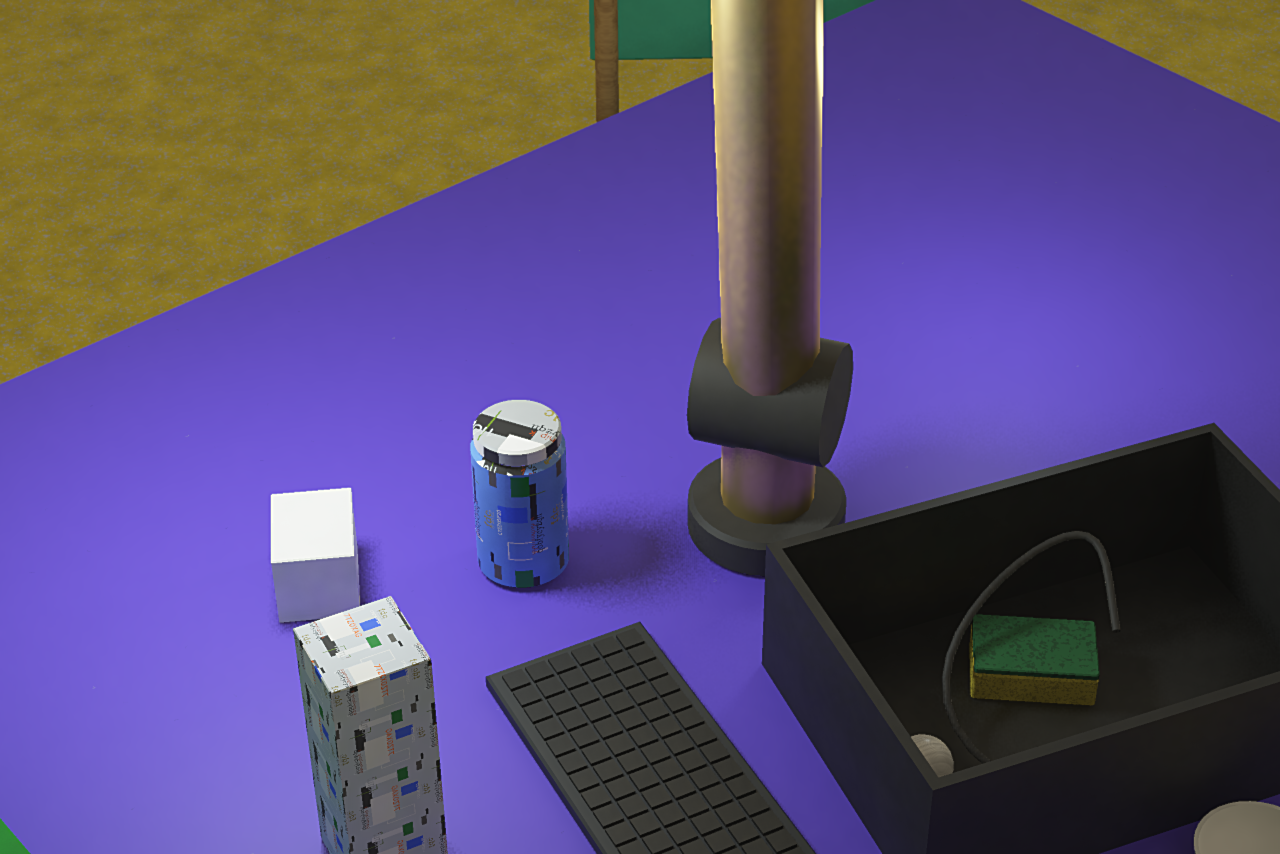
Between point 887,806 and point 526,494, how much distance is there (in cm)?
37.6

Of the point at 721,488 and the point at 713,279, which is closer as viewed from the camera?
the point at 721,488

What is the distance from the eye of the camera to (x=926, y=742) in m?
1.614

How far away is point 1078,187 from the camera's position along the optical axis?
2.270 metres

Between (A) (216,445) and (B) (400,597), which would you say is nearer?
(B) (400,597)

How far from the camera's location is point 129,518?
6.169ft

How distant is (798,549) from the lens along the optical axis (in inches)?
65.81

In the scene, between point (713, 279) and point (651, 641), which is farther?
point (713, 279)

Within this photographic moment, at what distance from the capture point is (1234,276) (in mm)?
2147

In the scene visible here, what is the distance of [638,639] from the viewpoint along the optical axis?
174.0cm

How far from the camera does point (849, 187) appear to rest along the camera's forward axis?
227.3cm

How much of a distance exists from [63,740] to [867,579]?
1.983 feet

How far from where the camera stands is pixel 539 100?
3.955m

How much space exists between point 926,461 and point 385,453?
0.457 m

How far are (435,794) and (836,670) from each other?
289 mm

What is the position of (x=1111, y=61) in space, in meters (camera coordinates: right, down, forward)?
(0.506, -0.393, 2.469)

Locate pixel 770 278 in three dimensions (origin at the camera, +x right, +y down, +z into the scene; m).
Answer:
(0.094, -0.107, 1.650)
